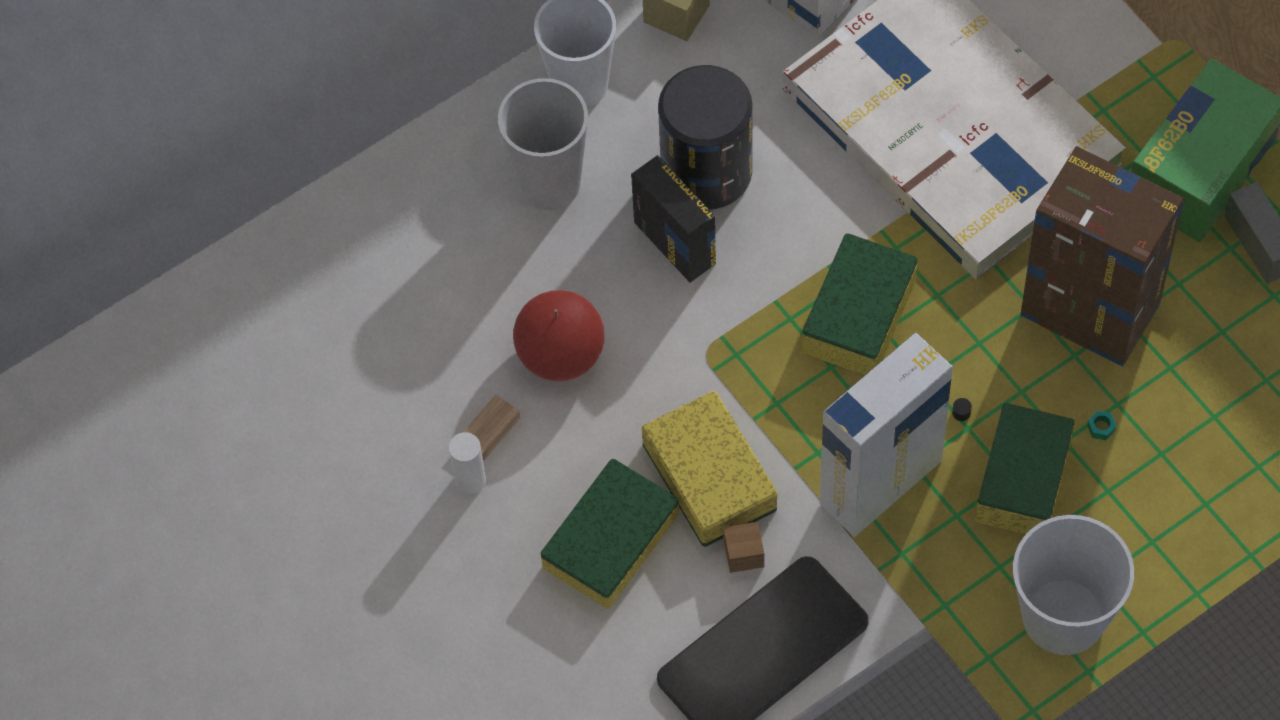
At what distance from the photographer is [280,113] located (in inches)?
113.04

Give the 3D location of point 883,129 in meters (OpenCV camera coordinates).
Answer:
(0.196, -0.186, 2.810)

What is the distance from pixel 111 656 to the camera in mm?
2656

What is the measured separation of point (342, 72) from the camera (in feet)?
9.454

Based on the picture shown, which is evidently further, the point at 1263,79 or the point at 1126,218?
the point at 1263,79

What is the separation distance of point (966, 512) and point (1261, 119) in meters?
0.398

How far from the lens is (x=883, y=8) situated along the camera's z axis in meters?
2.861

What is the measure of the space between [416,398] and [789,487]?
0.993 feet

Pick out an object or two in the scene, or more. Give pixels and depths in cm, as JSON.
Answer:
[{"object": "cap", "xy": [961, 409], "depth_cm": 271.4}, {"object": "can", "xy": [708, 132], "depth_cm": 272.0}]

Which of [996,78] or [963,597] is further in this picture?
[996,78]

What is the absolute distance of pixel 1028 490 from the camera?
2.651 m

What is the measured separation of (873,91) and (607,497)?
1.366 feet

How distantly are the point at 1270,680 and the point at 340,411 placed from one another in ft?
4.085

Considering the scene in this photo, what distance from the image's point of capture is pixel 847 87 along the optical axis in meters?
2.829

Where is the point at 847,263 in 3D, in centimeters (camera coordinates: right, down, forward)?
(16.3, -7.6, 274.4)

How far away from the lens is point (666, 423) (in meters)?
2.694

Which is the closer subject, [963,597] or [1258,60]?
[963,597]

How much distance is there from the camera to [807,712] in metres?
2.623
